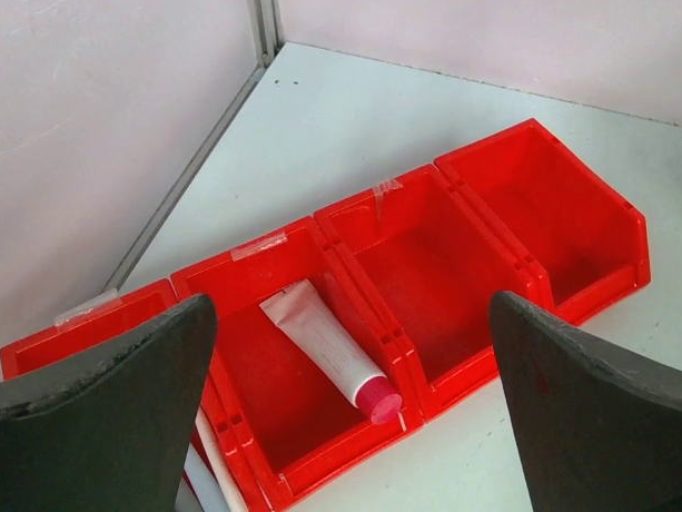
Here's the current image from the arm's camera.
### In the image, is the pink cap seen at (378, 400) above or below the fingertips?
The pink cap seen at (378, 400) appears below the fingertips in the image.

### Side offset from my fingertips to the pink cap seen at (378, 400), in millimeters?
Approximately 18 mm to the right.

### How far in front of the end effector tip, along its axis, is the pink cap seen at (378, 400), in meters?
0.046 m or so.

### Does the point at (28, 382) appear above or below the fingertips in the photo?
In the photo, the point at (28, 382) is below the fingertips.

